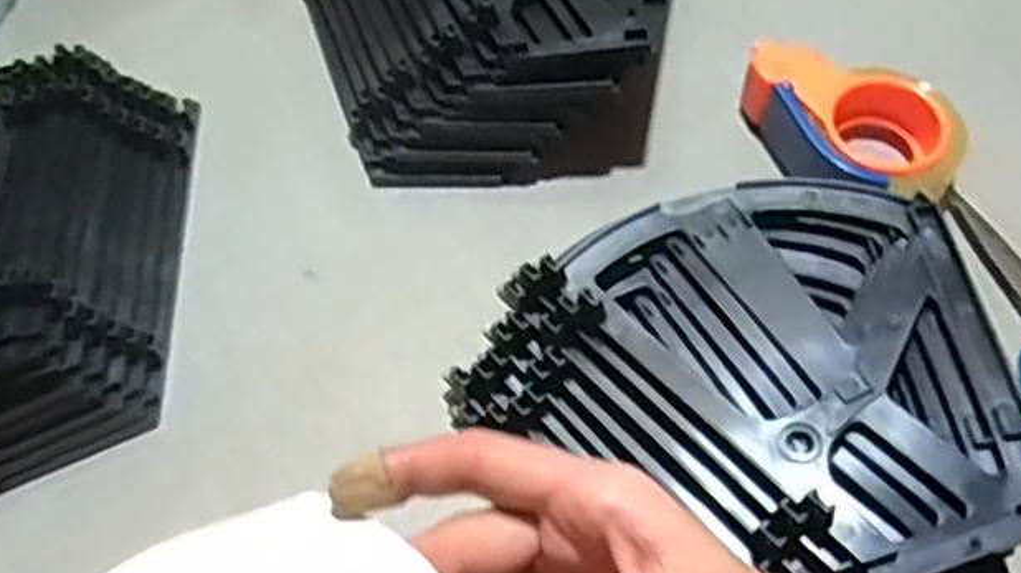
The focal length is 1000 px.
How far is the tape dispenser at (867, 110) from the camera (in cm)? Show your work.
Opposite edges: (743, 81), (964, 154)
Physical size ≈ 15.6 cm
Apparent size = √((964 − 743)² + (154 − 81)²) = 233 px
Depth = focal length × physical size / apparent size = 1000 × 15.6 / 233 = 67.0 cm
